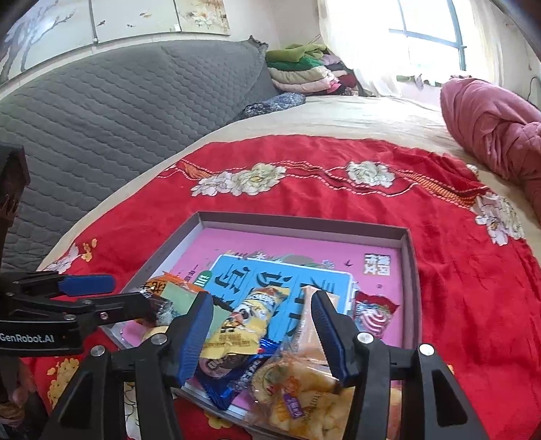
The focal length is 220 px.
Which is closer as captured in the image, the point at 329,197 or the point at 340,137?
the point at 329,197

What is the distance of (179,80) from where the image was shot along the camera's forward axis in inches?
31.91

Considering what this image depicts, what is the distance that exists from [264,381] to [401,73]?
9.412 ft

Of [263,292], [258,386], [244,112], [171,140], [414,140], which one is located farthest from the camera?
[244,112]

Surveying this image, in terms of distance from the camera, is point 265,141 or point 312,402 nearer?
point 312,402

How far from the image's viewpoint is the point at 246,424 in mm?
95

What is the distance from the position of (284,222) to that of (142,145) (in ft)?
2.317

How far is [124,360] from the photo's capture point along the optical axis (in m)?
0.053

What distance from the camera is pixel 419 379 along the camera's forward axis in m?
0.045

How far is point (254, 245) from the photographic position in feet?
0.944

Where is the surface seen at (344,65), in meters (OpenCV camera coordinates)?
(0.795, -1.683, 1.845)

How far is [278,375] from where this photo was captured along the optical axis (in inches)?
4.54

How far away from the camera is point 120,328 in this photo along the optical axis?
7.45 inches

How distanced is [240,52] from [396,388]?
5.612ft

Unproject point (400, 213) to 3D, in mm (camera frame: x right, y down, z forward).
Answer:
(188, -13, 278)

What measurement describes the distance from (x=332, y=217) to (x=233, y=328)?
0.711 ft

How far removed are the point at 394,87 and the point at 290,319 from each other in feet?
8.411

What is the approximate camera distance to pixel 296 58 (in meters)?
1.406

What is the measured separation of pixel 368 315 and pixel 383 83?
254.1cm

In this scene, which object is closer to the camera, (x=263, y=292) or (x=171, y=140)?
(x=263, y=292)

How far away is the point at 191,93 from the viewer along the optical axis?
2.889ft

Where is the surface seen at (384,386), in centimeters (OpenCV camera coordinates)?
(3.5, 4.9, 4.5)

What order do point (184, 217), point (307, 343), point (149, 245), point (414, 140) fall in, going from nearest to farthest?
point (307, 343), point (149, 245), point (184, 217), point (414, 140)
